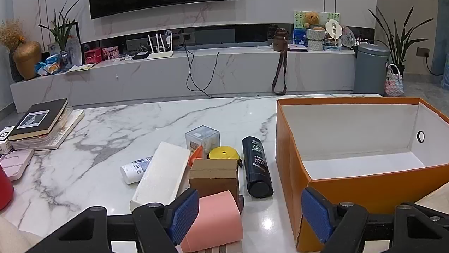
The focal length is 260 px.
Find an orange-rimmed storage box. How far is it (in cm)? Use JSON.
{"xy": [374, 153], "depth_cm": 47.8}
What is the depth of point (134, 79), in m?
1.85
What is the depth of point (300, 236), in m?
0.29
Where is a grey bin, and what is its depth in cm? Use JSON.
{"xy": [372, 57], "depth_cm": 164.3}
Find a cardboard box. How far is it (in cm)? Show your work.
Location: (210, 175)
Edge pixels: (189, 184), (238, 185)
Apparent span = √((238 - 189)² + (185 - 184)²) = 49 px
True span ≈ 6.0 cm
Distance from the camera = focal length · true span / apparent span = 260 · 6.0 / 49 = 31.8 cm
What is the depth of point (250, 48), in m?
1.95
